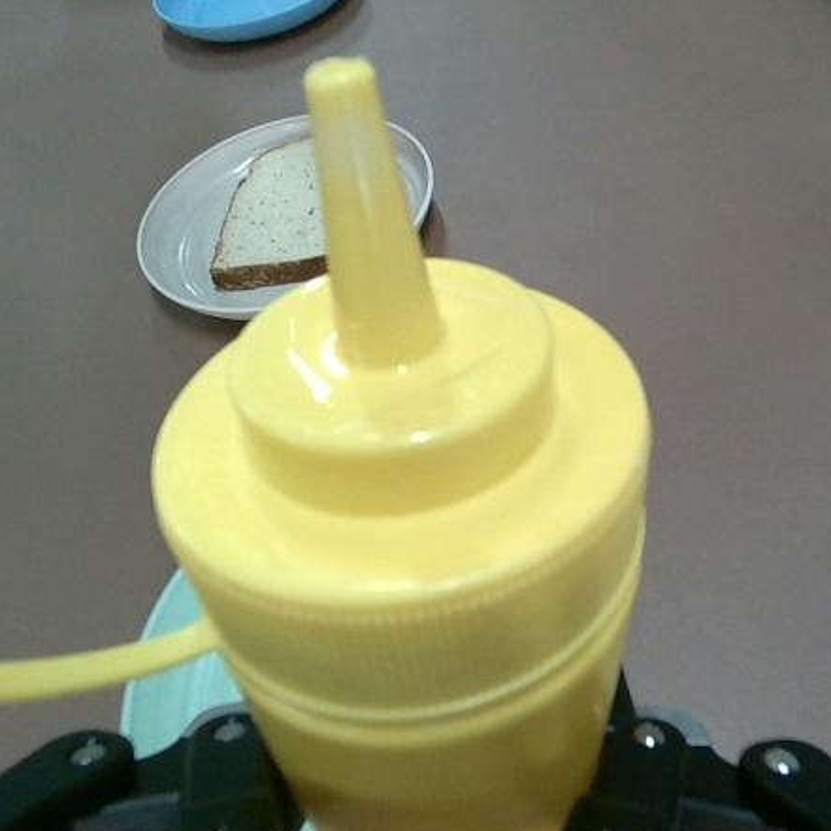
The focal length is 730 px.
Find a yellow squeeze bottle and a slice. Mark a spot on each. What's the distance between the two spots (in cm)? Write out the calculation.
Yellow squeeze bottle: pixel (400, 477), depth ≈ 6.8 cm
Slice: pixel (274, 238), depth ≈ 46.8 cm
Gap across the image ≈ 18.5 cm
Depth gap = 46.8 - 6.8 = 40.0 cm
Straight-line distance = √(gap across the image² + depth gap²) = √(18.5² + 40.0²) = 44.1 cm
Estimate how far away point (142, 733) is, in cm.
29.3
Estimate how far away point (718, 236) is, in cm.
44.6
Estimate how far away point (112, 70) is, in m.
0.670
